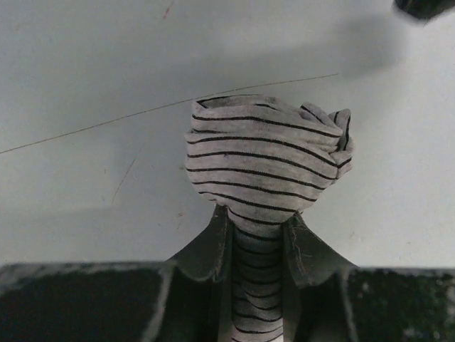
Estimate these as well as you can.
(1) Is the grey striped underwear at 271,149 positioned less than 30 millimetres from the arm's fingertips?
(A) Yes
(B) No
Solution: (B)
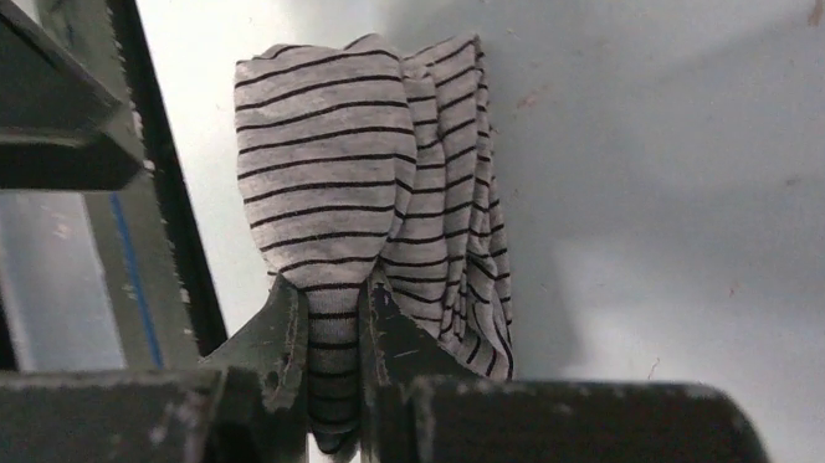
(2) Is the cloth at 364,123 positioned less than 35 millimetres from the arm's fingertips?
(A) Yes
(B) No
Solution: (B)
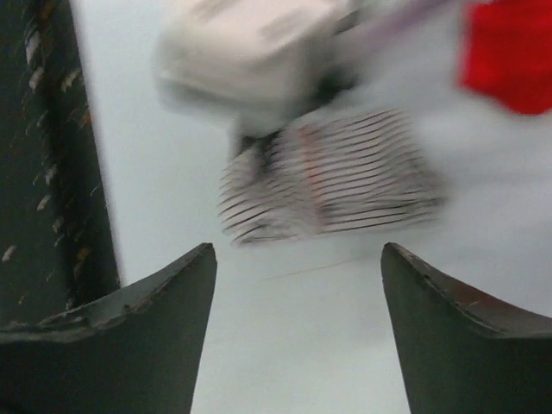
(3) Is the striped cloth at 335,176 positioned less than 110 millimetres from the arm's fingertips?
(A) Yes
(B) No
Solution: (B)
